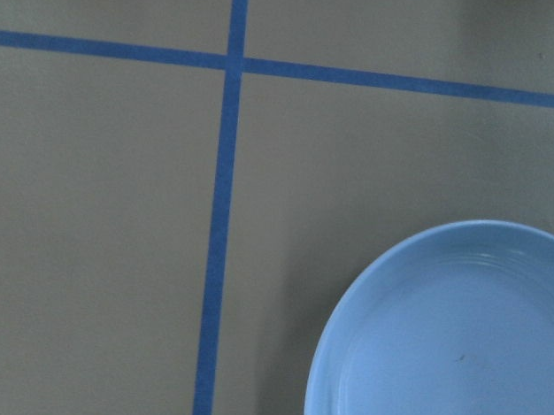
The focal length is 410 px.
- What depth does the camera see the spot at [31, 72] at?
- 231 mm.
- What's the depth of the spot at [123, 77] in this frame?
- 237 mm.
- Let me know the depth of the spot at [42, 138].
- 226 mm.
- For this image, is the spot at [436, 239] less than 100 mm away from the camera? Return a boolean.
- False
